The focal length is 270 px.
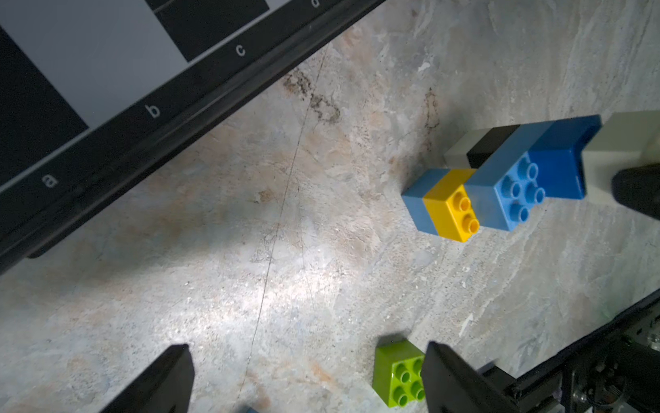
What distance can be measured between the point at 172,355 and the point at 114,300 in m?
0.07

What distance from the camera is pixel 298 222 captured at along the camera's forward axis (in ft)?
0.55

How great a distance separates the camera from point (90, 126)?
8.4 centimetres

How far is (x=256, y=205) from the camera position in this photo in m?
0.15

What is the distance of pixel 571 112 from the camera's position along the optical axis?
0.28 metres

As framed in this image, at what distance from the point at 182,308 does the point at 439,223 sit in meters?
0.16

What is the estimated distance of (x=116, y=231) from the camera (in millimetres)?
123

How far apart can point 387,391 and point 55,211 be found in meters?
0.21

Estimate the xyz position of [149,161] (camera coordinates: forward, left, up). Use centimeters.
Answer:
(9.4, 6.6, 1.5)

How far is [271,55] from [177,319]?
5.23 inches

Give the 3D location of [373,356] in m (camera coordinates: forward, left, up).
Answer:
(0.208, -0.031, -0.104)

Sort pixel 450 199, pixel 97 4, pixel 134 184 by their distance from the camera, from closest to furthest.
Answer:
1. pixel 97 4
2. pixel 134 184
3. pixel 450 199

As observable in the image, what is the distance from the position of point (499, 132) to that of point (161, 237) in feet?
0.72

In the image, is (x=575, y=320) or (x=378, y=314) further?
(x=575, y=320)

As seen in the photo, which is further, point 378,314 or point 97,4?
point 378,314

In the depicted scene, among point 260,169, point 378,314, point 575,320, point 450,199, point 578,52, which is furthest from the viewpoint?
point 575,320

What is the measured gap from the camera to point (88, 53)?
3.22 inches

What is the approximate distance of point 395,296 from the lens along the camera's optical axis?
8.29 inches

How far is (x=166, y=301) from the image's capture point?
0.14 metres

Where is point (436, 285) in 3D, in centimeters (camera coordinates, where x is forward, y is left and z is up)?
(22.9, -8.5, -5.9)

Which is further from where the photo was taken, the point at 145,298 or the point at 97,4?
the point at 145,298

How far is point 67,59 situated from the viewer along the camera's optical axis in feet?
0.26

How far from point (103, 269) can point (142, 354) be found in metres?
0.05
